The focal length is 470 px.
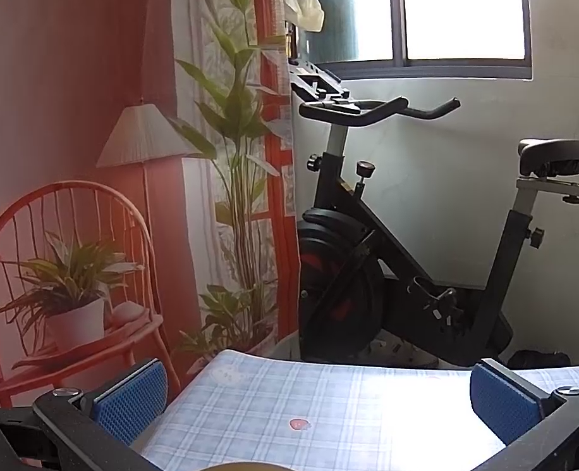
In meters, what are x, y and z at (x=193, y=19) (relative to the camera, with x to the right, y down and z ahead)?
(-0.226, -0.494, 0.993)

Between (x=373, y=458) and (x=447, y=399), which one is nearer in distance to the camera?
(x=373, y=458)

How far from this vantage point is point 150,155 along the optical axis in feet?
3.16

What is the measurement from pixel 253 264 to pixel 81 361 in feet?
1.73

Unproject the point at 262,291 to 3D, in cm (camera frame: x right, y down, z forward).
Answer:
(-7.6, 15.2, 129.0)

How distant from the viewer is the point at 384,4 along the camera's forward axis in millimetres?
1560

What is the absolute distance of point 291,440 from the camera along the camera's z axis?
0.56 meters

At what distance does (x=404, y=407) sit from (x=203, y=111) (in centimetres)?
77.8

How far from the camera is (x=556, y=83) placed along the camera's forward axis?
115.9 cm

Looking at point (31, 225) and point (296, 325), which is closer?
point (31, 225)

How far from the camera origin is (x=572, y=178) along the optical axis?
3.620 ft

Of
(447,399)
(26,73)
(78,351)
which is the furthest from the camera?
(78,351)

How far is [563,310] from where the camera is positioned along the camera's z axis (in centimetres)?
130.3

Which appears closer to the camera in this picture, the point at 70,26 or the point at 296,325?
the point at 70,26

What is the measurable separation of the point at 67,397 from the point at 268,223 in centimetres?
118.9

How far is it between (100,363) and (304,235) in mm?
755

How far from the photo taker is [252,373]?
0.72 m

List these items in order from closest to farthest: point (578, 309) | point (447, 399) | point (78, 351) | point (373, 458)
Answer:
point (373, 458), point (447, 399), point (78, 351), point (578, 309)

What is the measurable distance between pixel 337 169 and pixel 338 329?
498 millimetres

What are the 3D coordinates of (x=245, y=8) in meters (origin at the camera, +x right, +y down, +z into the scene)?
(-0.118, -0.578, 1.110)

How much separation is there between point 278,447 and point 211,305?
0.64 m

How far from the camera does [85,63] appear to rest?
0.81m

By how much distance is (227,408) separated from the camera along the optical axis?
0.63 meters
